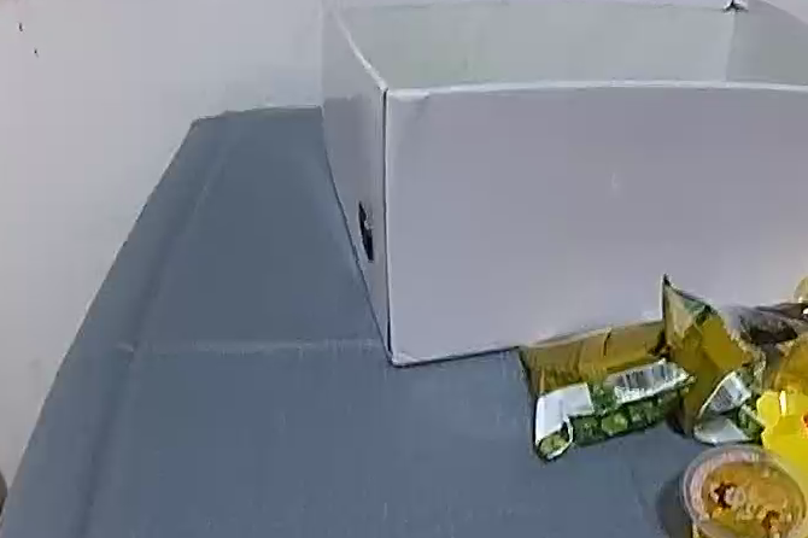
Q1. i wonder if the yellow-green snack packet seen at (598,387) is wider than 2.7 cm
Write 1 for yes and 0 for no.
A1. 1

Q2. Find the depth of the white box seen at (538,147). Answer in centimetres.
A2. 25.9 cm.

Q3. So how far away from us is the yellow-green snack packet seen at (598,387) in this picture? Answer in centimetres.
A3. 27.6 cm.

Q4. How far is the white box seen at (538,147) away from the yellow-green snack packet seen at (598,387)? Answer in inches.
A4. 3.6 in.

